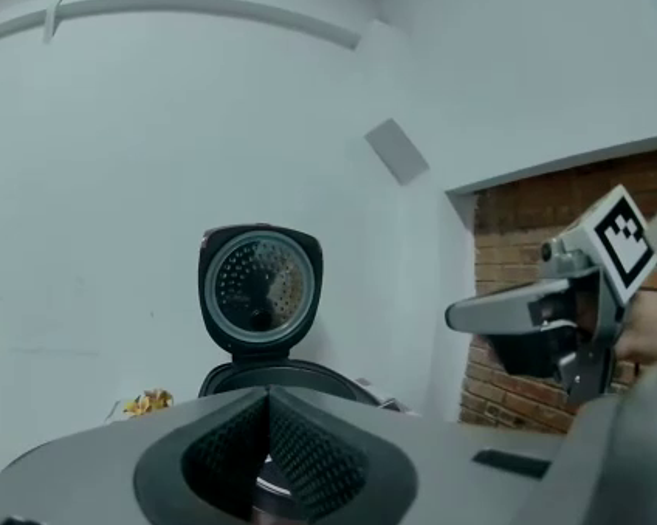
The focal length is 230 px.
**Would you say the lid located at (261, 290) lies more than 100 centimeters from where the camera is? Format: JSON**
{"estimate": false}

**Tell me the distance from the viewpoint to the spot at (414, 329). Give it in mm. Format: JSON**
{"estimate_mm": 835}

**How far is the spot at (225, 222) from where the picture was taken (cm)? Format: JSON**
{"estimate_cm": 59}

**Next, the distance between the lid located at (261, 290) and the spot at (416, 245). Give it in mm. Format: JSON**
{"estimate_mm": 615}

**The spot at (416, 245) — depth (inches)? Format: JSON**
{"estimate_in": 34}

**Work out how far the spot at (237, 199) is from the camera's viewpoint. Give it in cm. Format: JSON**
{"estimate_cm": 61}

